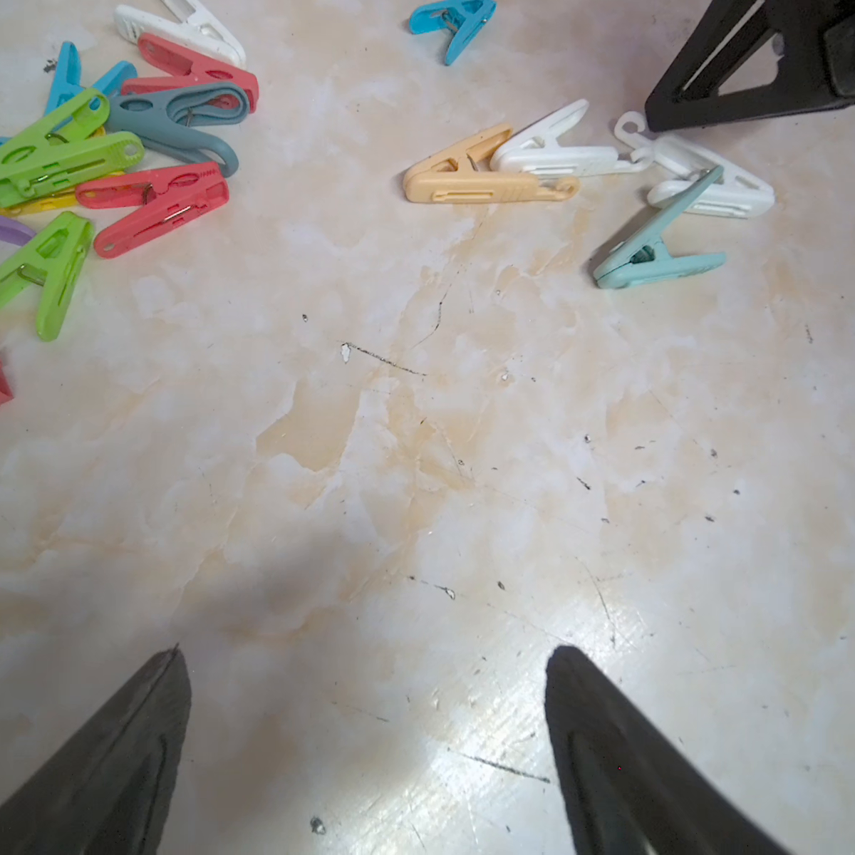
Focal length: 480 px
my fingertips and the small blue clothespin at [642, 262]: how far apart, in meters?
0.208 m
From the camera, how far is the white clothespin at [742, 197], in meters?
0.232 m
Tell me the sideways distance I'd have to cover to line up with the white clothespin at [742, 197]. Use meters.
right: 0.187 m
Looking through the gripper camera, what's the vertical distance between the gripper's aim line and the white clothespin at [742, 197], in meters?
up: 0.071 m
